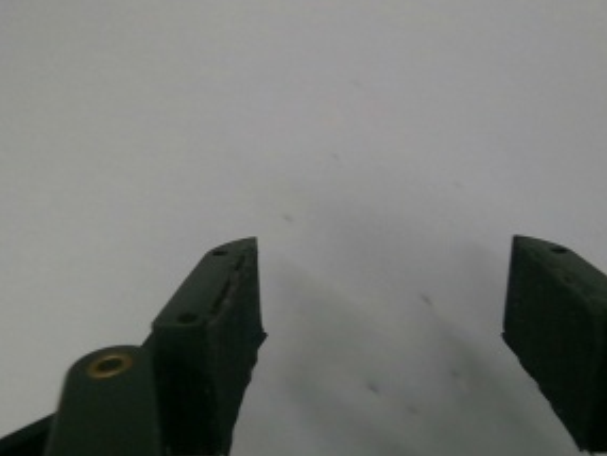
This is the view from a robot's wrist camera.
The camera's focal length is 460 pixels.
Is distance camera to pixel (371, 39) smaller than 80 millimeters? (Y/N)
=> N
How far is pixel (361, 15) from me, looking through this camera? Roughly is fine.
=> ~200 millimeters
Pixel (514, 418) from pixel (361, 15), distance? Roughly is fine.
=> ~168 millimeters
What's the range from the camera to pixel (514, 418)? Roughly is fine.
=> ~135 millimeters
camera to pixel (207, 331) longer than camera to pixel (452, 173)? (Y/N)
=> N
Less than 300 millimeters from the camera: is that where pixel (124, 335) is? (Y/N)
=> Y
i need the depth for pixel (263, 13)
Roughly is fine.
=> ~203 millimeters
